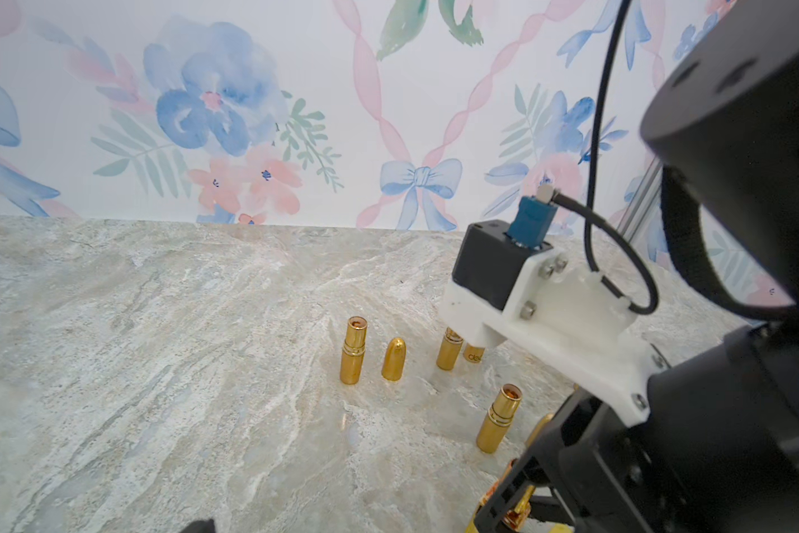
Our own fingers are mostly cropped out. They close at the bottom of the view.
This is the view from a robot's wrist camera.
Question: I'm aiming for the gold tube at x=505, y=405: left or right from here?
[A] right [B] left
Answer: A

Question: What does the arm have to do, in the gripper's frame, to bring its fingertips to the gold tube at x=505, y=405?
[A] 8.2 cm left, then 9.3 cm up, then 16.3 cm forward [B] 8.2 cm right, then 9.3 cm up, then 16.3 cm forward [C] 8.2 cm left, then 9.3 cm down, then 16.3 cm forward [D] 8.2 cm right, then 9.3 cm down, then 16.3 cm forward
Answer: D

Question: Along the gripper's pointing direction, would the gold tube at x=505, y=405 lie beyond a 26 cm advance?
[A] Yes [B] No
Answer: B

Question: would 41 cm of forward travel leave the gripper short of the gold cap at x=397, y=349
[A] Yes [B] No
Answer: B

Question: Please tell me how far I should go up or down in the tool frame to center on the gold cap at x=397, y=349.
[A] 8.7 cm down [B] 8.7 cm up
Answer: A

